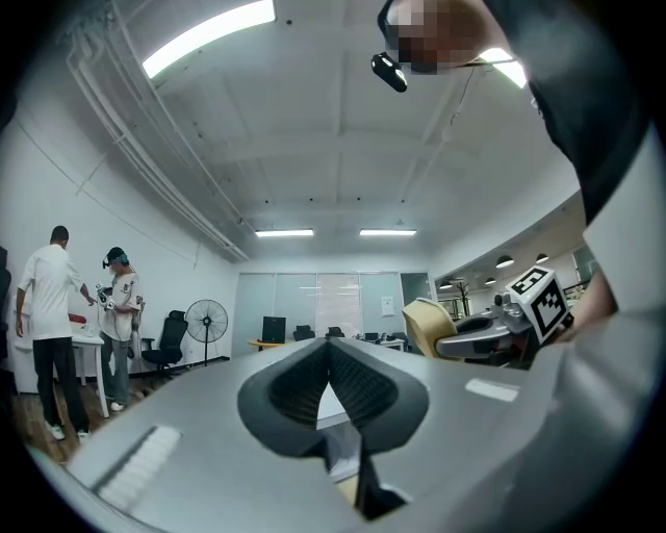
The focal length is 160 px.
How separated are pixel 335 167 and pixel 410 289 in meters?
4.395

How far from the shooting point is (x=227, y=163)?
2.422 meters

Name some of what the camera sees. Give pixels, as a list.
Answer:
- container (425,319)

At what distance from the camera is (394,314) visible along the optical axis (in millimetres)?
3837

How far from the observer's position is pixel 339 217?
4.130m

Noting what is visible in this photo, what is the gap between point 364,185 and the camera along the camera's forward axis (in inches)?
124.43

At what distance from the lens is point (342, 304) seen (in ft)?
12.931

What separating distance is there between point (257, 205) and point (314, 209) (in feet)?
4.885

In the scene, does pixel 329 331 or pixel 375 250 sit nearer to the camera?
pixel 329 331

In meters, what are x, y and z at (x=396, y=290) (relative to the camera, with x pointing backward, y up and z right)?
(-4.070, -0.708, 1.832)

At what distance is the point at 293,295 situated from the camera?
13.172ft

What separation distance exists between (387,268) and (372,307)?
123.8cm

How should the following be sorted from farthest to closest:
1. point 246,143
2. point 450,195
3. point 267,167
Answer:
point 450,195, point 267,167, point 246,143

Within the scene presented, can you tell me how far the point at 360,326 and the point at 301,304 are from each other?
161.4 cm

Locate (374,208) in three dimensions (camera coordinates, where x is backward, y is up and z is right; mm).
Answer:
(-3834, 1473, 1131)

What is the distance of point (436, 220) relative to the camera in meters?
4.093

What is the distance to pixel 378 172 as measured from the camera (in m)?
2.813
